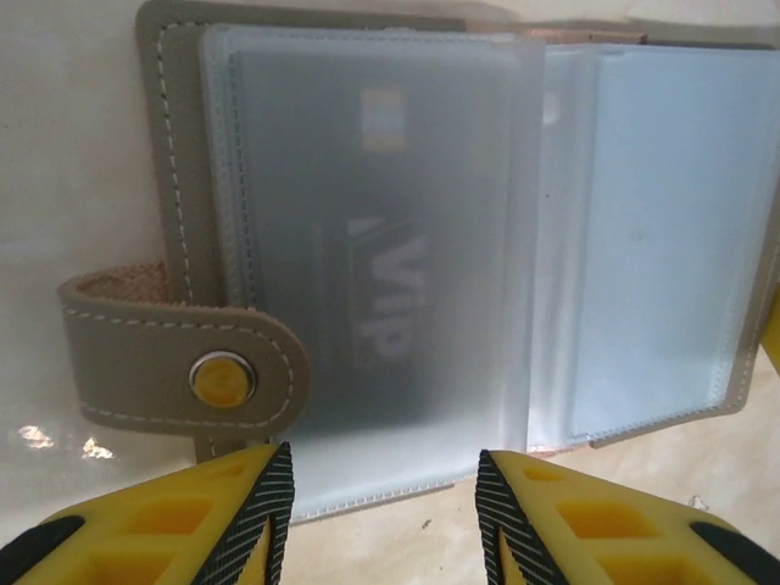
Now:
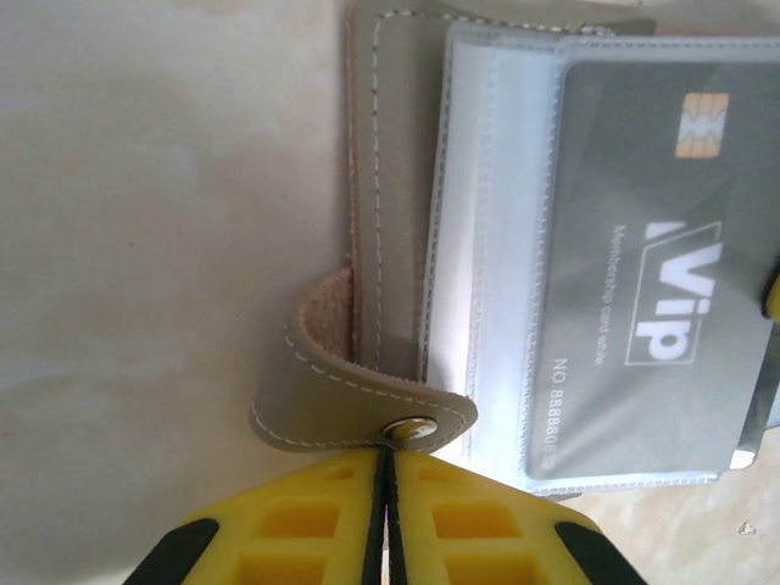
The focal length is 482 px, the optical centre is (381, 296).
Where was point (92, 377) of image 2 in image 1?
out of view
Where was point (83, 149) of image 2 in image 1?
out of view
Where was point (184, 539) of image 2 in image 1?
on the gripper
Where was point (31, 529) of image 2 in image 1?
out of view
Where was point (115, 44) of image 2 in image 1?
out of view
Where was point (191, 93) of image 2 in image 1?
out of view
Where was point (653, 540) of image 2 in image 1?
hidden
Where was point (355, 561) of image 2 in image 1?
on the gripper
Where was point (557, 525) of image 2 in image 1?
on the gripper
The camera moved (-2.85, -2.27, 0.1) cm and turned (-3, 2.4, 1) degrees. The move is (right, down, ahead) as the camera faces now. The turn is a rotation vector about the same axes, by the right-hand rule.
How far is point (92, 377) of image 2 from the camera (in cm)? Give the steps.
Same point in image 1: out of view, so can't triangulate
Estimated depth ≈ 7.3 cm
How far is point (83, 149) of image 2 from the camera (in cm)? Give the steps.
Same point in image 1: out of view, so can't triangulate
Estimated depth ≈ 6.4 cm
